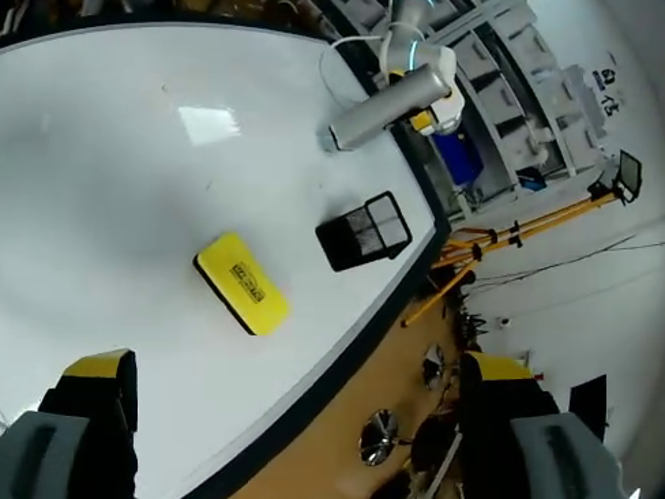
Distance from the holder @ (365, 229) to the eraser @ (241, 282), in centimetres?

16.4cm.

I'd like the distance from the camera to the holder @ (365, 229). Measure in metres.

0.356m.

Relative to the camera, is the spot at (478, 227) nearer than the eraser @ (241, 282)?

No.

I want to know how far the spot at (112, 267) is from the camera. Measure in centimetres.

21.0cm.

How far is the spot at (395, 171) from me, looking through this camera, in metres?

0.648m.

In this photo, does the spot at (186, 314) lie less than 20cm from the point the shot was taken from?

No.

